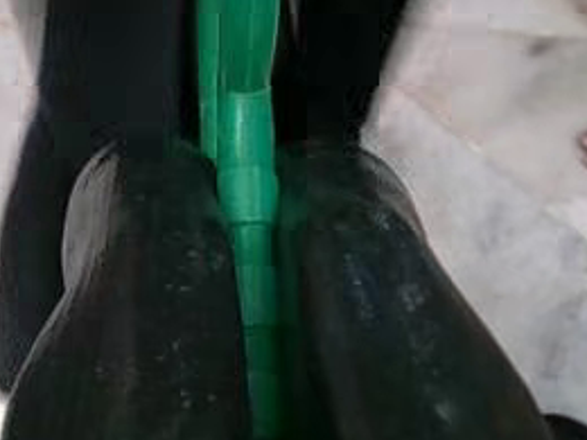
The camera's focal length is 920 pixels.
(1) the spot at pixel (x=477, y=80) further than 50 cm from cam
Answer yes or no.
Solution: Yes.
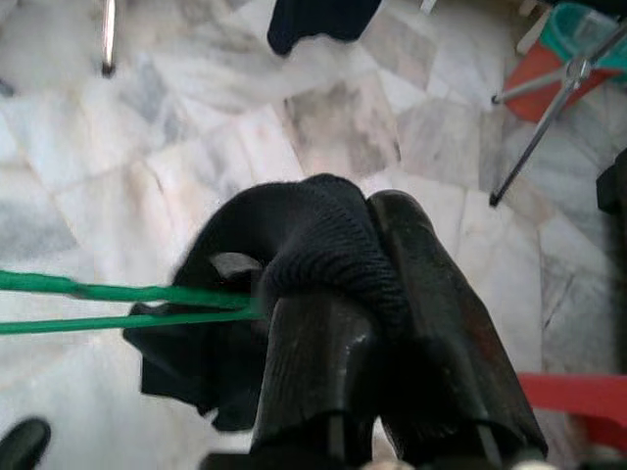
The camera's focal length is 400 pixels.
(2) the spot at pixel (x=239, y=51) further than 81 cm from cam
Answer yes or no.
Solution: Yes.
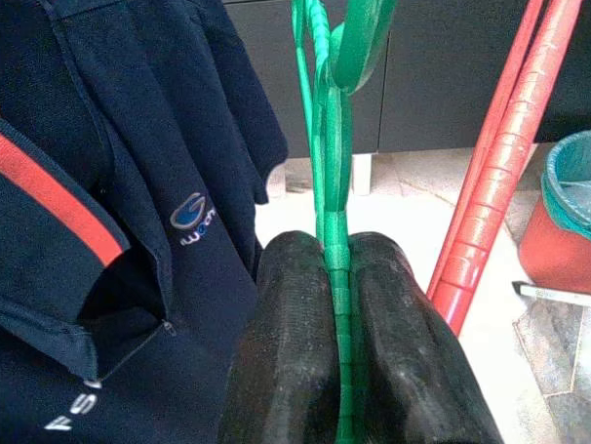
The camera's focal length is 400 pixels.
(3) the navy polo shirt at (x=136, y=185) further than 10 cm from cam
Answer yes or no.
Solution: Yes.
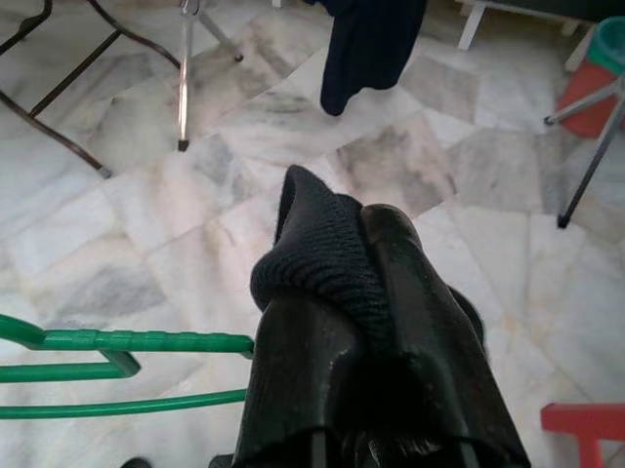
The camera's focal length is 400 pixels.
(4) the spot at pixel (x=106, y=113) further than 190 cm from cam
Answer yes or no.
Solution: No.
